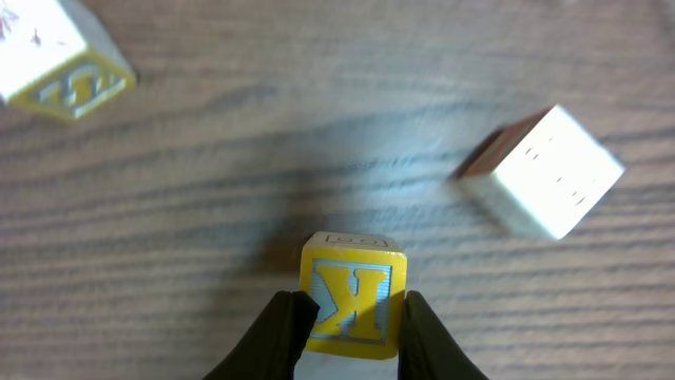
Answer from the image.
Question: Which is closer to the camera if you compare point (x=581, y=345) and point (x=330, y=296)?
Answer: point (x=330, y=296)

Question: How far is point (x=620, y=177) from me, looking through this camera?
Answer: approx. 138 mm

Question: camera to point (x=201, y=131) distance pls
Answer: approx. 134 mm

Question: Less than 240 mm between the lens and point (x=283, y=254)?
Answer: yes

